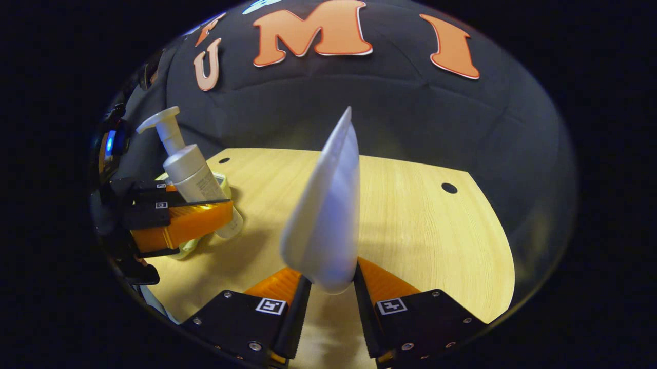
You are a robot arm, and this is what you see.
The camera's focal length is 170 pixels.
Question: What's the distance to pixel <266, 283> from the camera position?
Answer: About 9.4 cm.

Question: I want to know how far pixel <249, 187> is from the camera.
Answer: About 42.7 cm.

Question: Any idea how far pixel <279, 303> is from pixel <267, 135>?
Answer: About 64.2 cm.

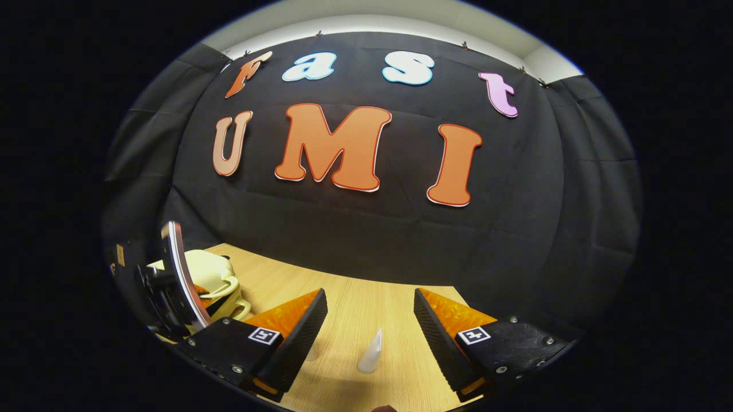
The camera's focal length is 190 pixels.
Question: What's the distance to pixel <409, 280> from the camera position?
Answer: About 62.8 cm.

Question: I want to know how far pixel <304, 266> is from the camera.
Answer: About 66.8 cm.

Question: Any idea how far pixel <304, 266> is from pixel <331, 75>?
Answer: About 86.9 cm.

